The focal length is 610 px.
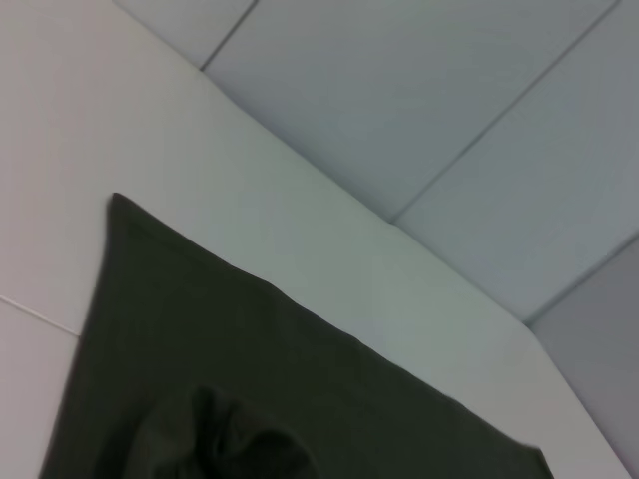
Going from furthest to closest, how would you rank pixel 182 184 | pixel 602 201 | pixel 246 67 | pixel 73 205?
pixel 602 201, pixel 246 67, pixel 182 184, pixel 73 205

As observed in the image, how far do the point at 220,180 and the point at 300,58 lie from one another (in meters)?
0.307

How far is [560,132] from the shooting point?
3.019 feet

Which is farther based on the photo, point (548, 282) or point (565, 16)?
point (548, 282)

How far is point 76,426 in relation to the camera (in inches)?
10.26

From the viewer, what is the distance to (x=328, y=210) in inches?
30.62

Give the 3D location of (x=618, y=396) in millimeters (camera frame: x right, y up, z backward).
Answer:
(466, -235, -938)

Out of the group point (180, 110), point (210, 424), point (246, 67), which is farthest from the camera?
point (246, 67)

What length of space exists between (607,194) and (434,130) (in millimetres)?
320

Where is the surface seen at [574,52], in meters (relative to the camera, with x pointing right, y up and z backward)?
(0.365, 0.267, -0.858)

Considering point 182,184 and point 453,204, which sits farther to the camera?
point 453,204

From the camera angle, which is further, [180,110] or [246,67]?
[246,67]

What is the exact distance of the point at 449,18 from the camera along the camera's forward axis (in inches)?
32.05

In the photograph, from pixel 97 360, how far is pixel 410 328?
16.40 inches

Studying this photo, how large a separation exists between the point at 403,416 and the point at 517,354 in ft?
1.547

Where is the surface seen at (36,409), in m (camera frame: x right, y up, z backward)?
(-0.114, -0.069, -0.254)

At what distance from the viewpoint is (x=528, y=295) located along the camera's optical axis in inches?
42.57

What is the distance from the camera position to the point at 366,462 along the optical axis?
0.401m

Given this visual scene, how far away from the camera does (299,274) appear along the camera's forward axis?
1.811 ft

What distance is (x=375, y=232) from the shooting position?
0.853 m

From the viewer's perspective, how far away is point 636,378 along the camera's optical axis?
0.929 meters

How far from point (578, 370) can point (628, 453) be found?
0.508 ft

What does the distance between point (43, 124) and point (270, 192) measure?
0.904 ft
